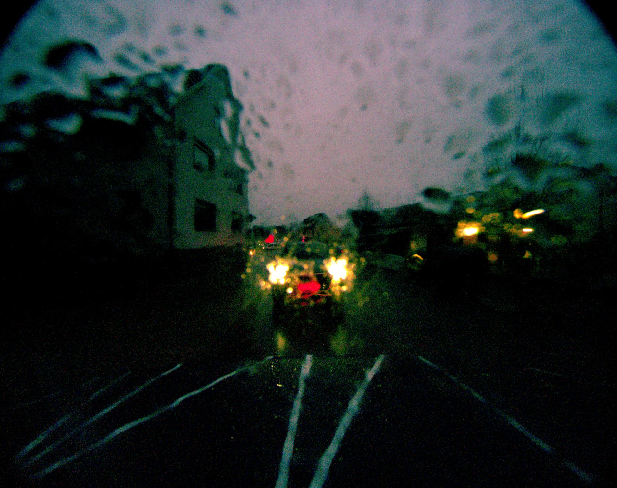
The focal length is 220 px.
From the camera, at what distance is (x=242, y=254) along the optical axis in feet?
49.1

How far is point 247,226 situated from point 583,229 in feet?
92.7

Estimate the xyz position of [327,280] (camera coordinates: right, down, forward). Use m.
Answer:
(0.45, 0.83, 5.32)

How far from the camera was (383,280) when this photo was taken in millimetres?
9805

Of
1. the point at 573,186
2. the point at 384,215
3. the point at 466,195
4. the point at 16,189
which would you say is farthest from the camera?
the point at 384,215

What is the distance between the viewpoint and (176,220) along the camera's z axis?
27.5ft

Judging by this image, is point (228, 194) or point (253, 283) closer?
point (253, 283)

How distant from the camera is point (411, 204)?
50874 mm

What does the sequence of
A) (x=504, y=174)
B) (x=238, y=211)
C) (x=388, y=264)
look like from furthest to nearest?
(x=388, y=264) > (x=238, y=211) > (x=504, y=174)

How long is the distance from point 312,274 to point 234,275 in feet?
24.3

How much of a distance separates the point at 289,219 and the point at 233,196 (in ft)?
110

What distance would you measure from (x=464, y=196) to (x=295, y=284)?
5135cm

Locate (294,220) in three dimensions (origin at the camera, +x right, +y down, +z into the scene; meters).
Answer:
(-3.29, -5.73, 47.65)

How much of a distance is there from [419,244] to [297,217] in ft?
105

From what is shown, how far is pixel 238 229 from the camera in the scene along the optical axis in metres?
15.3

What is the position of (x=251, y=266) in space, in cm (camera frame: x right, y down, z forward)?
(-422, 144, 1559)

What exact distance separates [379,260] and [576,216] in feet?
57.1

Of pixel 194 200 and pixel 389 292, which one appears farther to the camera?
pixel 194 200

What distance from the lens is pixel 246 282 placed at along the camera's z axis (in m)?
9.48

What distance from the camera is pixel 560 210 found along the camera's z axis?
19.9 meters

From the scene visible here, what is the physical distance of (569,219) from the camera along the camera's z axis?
1933 centimetres

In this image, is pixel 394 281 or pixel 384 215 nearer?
pixel 394 281

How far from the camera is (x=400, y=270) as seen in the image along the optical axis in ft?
43.1
